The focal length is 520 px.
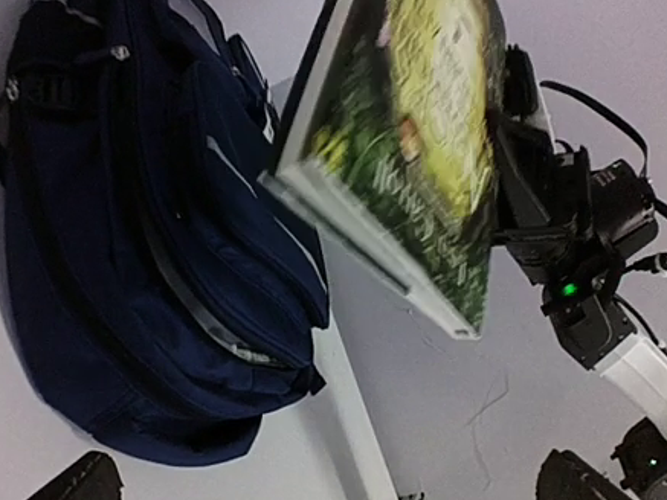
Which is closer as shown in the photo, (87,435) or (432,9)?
(432,9)

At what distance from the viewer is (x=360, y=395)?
83.9cm

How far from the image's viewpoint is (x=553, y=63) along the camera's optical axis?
2.454 ft

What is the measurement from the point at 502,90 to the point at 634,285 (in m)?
0.550

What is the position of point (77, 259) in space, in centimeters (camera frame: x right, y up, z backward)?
(-14.5, -0.7, -27.0)

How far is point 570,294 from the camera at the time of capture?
0.361 meters

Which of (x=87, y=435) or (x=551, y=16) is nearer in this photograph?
(x=87, y=435)

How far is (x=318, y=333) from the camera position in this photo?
2.448ft

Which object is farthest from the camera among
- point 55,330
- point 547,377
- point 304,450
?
point 547,377

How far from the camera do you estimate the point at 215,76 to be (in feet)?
1.172

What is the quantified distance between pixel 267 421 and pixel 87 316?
11.82 inches

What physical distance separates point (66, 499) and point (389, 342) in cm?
77.3

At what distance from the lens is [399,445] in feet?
2.667

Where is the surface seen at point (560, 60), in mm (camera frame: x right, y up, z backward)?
(368, 302, -744)

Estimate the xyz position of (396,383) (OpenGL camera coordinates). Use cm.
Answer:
(10.1, -21.7, -82.1)

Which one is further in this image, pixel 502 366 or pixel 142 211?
pixel 502 366

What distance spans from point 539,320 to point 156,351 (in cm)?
62.6

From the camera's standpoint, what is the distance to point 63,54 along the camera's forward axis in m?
0.322

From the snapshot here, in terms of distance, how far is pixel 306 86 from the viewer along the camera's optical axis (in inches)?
5.47

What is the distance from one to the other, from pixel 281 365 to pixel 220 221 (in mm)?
143

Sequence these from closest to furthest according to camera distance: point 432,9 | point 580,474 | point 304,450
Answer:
point 580,474
point 432,9
point 304,450

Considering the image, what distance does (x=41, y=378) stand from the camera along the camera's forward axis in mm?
280

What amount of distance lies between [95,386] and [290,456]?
312 mm
